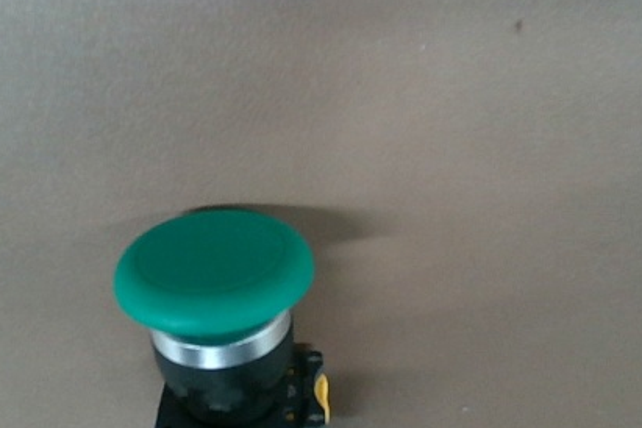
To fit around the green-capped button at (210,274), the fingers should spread 0.037 m.
